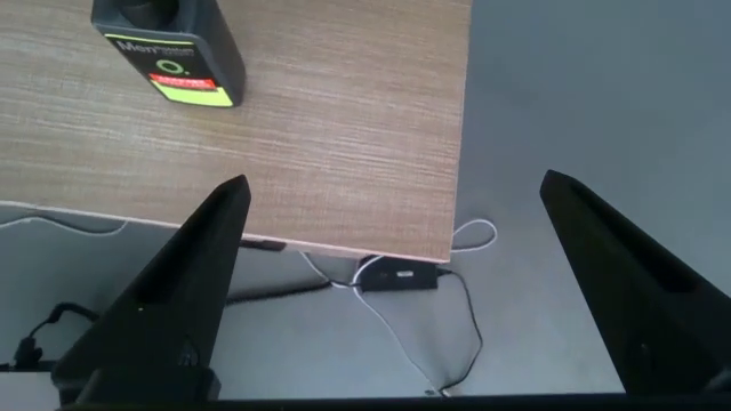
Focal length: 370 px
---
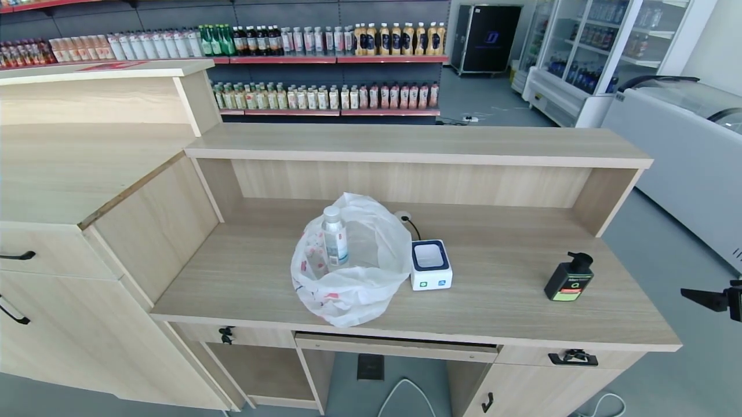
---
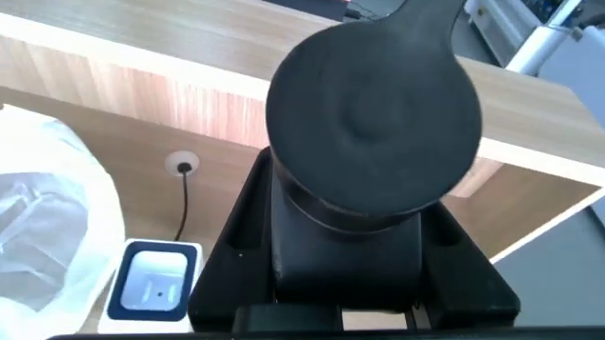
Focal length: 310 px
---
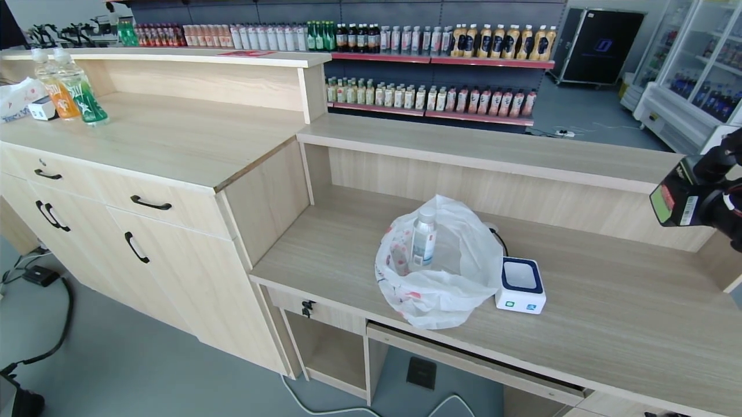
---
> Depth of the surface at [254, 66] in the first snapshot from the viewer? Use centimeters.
It's roughly 32.1 centimetres from the lens.
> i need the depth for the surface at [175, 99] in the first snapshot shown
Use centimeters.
Approximately 30.1 centimetres.
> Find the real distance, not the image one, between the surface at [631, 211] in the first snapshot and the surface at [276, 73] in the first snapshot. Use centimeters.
They're about 108.0 centimetres apart.
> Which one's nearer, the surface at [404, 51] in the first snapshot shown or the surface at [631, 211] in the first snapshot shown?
The surface at [404, 51] in the first snapshot shown is closer.
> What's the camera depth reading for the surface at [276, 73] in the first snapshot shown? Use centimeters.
Estimated at 32.2 centimetres.
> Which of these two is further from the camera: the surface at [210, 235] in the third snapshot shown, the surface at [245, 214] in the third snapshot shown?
The surface at [210, 235] in the third snapshot shown is the farther one.
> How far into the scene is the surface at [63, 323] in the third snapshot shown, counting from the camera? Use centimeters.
About 28.3 centimetres from the camera.
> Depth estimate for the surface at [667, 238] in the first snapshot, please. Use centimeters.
The camera is 102.4 centimetres from the surface at [667, 238] in the first snapshot.
